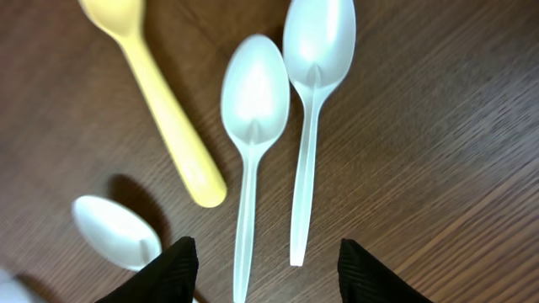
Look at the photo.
Is it true that the yellow spoon at pixel (114, 15) is anywhere but the right half of the image? Answer: yes
If someone said the white spoon at pixel (318, 38) is to the right of the yellow spoon at pixel (114, 15) in this photo, would they be wrong? Answer: no
